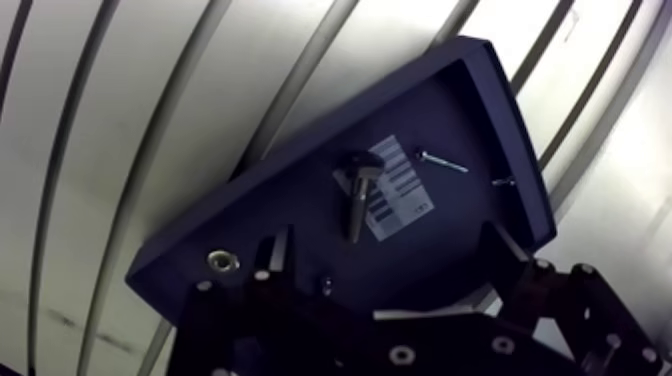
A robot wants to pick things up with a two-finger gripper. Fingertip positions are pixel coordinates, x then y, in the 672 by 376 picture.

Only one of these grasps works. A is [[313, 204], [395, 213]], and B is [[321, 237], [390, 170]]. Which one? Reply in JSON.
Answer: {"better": "A", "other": "slips"}

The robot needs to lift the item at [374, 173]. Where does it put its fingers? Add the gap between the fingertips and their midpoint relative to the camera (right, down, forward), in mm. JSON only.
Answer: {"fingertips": [[304, 187], [402, 208]], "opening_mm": 52, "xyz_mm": [17, 3, 193]}

